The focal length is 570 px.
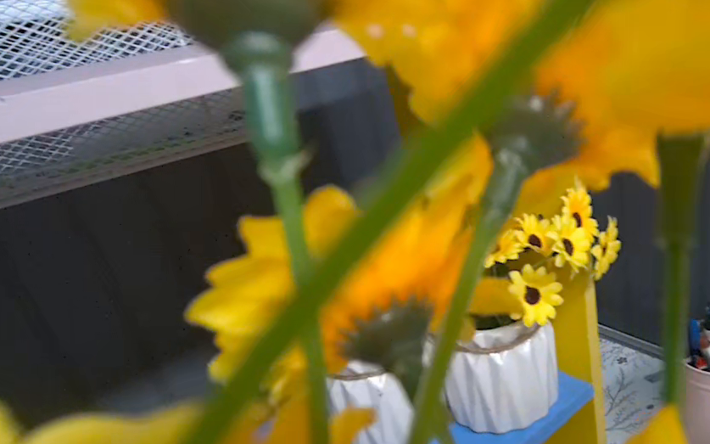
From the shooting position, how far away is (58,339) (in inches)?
22.26

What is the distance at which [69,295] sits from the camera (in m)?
0.57

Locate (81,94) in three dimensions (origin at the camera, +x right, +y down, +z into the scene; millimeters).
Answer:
(-85, -36, 238)

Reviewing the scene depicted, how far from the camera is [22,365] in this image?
0.56 metres

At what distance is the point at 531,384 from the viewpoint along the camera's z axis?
386 mm

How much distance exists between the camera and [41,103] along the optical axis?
234mm

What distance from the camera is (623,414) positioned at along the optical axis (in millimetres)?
565

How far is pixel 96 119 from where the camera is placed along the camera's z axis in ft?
0.79

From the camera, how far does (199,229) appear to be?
608 mm

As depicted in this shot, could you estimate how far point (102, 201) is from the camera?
1.872 ft
